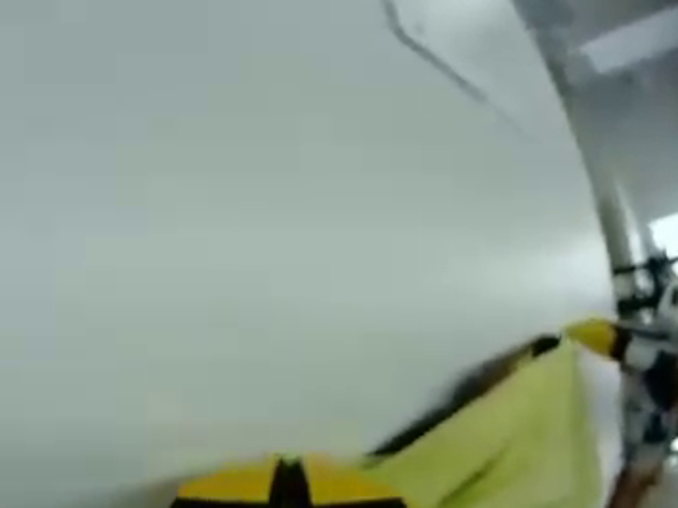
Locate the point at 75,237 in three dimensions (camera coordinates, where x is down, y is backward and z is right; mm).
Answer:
(-6, -94, -71)

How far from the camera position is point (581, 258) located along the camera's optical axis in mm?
509

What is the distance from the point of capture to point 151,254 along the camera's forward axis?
0.109 metres

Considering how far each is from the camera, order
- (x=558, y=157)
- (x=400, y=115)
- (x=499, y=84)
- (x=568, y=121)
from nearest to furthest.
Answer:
(x=400, y=115) < (x=499, y=84) < (x=558, y=157) < (x=568, y=121)

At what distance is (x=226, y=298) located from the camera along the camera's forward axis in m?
0.123

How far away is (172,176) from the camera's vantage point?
0.120 metres

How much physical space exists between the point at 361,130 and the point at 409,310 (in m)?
0.090

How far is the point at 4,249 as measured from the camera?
7.9cm

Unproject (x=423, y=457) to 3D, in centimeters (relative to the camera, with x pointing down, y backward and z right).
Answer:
(8.2, -14.9, 3.7)

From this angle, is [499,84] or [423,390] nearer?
[423,390]

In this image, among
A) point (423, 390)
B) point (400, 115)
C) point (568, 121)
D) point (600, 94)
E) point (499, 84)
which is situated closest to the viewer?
point (423, 390)

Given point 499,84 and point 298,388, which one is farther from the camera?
point 499,84

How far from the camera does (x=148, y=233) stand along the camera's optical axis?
11.0 centimetres

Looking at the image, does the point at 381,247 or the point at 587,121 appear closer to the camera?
the point at 381,247

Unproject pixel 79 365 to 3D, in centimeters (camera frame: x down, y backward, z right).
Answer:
(2.8, -8.7, -6.7)

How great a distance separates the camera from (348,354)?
0.154 m

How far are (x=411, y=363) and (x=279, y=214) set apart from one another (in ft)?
0.297

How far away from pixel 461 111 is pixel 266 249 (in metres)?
0.234

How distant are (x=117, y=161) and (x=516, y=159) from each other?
371mm

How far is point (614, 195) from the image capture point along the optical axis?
1.920 meters

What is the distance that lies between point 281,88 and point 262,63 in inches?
0.56

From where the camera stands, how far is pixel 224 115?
0.460 feet

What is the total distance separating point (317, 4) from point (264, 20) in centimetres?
5.5
